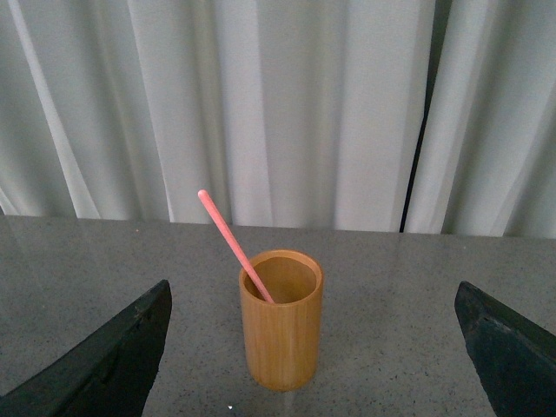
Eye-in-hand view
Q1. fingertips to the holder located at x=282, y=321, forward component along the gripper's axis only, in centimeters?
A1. 13.9

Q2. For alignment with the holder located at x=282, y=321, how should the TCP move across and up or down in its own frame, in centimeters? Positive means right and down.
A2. -0.5, 16.4

